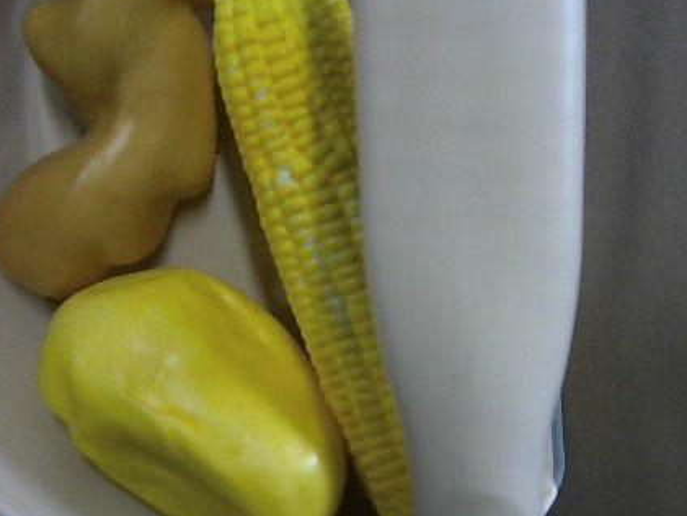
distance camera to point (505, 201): 10 centimetres
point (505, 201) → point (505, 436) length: 3 centimetres
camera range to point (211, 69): 22 centimetres
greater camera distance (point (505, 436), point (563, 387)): point (563, 387)
